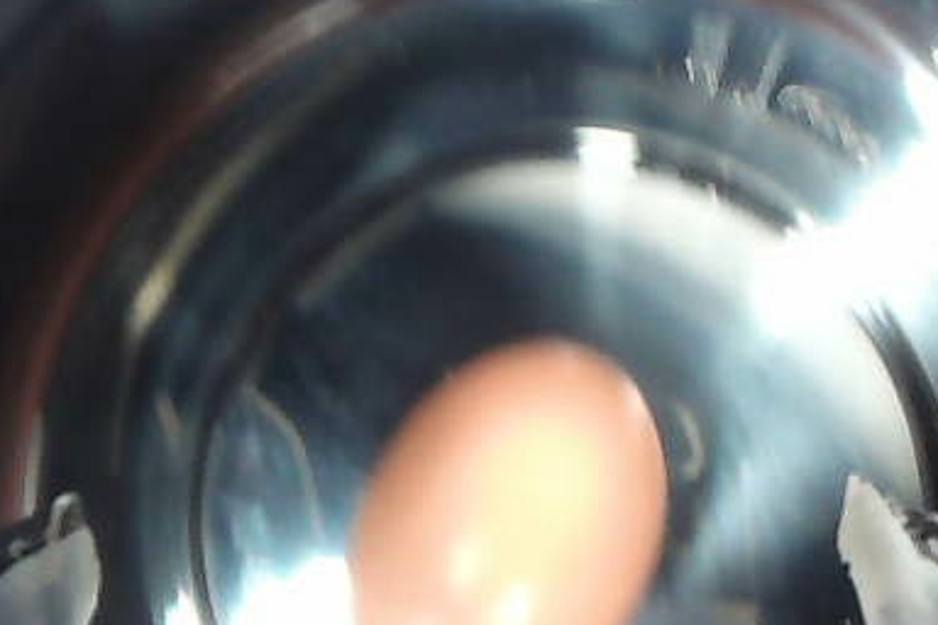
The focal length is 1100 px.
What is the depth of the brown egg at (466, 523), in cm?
15.4
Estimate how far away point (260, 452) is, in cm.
19.6
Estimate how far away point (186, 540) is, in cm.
19.1
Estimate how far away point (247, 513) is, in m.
0.195
